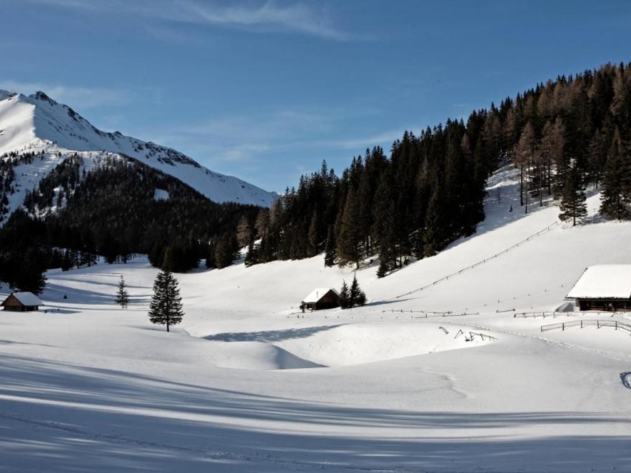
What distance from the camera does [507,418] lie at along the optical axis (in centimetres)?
1681

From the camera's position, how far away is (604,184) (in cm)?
7564

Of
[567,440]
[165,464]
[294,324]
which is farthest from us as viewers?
[294,324]

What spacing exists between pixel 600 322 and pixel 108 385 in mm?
40094

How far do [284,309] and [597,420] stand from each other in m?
60.6

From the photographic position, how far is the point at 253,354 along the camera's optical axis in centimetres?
3855

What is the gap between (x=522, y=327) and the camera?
4476 cm

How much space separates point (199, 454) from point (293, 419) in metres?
5.11

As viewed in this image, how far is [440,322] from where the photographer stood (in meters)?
47.7

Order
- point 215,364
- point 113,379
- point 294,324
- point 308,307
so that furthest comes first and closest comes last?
point 308,307, point 294,324, point 215,364, point 113,379

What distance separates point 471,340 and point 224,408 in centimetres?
2878

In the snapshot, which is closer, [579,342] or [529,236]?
[579,342]

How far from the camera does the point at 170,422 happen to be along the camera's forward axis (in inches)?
524

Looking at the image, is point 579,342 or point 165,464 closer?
point 165,464

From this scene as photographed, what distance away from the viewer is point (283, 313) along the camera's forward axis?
70258mm

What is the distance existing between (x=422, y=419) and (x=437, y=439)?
9.34 feet

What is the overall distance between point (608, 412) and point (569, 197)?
63.1 m

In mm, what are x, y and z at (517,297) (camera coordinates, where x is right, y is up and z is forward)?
(22393, -6827, 56428)

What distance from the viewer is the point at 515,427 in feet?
50.1

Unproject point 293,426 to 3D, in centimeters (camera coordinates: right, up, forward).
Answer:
(-60, -521, 1415)

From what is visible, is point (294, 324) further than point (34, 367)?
Yes

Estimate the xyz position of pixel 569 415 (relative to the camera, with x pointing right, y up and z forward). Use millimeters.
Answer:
(8563, -6032, 17023)

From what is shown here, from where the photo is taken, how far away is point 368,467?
10.5m
